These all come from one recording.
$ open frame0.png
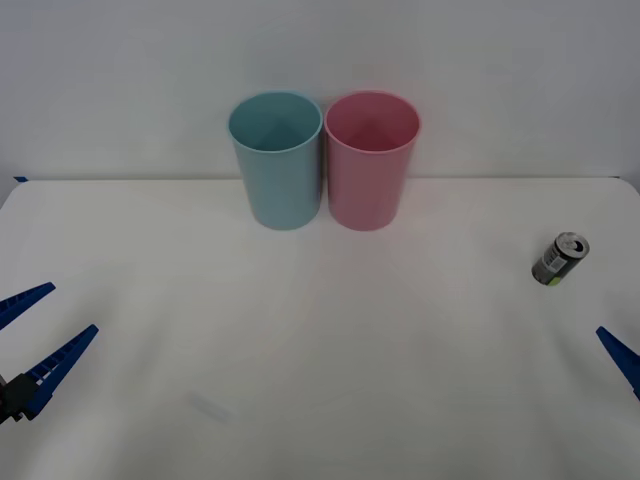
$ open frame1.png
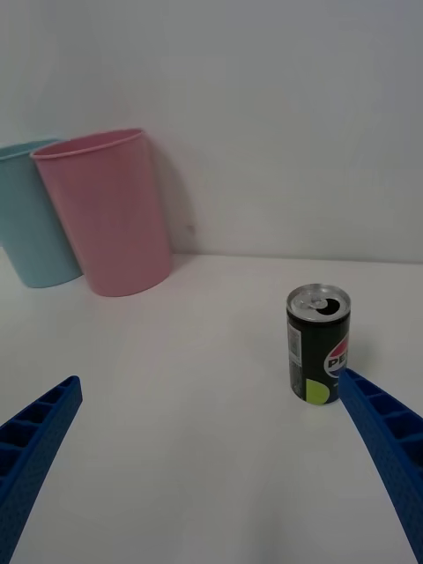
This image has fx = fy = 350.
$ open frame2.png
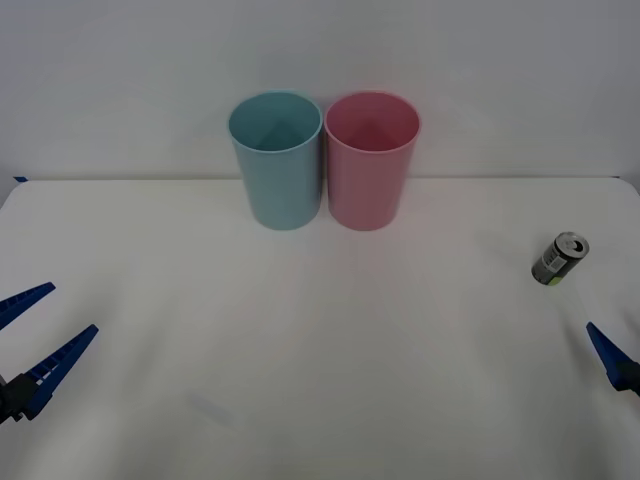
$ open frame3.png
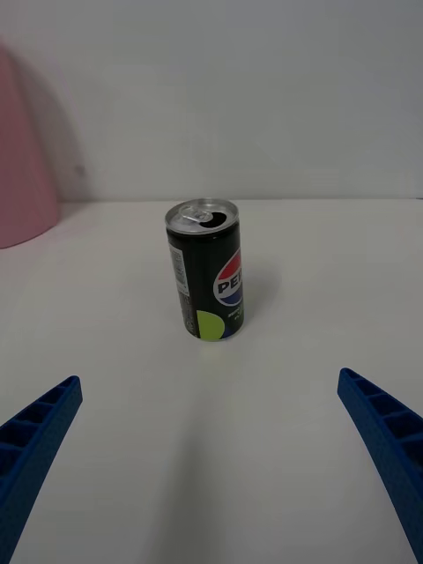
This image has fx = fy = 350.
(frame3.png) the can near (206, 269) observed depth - 0.241 m
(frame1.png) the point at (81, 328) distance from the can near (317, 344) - 0.337 m
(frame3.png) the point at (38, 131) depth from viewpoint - 0.494 m
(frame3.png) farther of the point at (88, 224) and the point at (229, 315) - The point at (88, 224)
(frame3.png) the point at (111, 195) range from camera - 0.538 m
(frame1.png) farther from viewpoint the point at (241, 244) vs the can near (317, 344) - The point at (241, 244)
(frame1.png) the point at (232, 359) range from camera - 0.391 m
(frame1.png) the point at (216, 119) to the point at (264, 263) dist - 0.228 m
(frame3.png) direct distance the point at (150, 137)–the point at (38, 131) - 0.168 m
